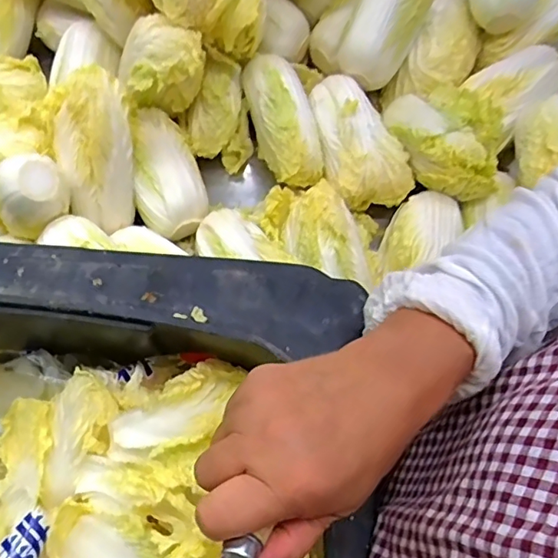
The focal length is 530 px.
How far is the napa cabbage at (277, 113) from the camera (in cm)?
54.6
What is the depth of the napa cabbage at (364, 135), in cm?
54.1
